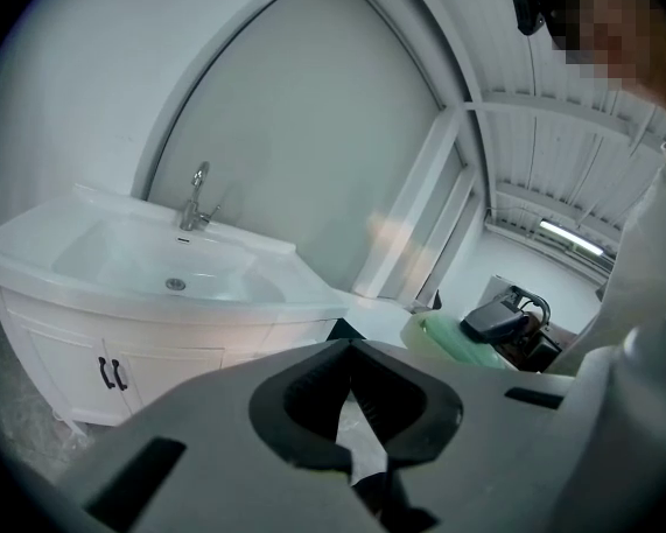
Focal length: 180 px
From the lens, the dish at (451, 336) is about 0.11m away.
From the lens, the point at (450, 280) is about 2.80m away.
From the lens, the point at (207, 118) is about 0.53m away.
From the lens, the point at (492, 322) is about 0.11m away.
From the lens, the point at (374, 279) is about 1.50m away.
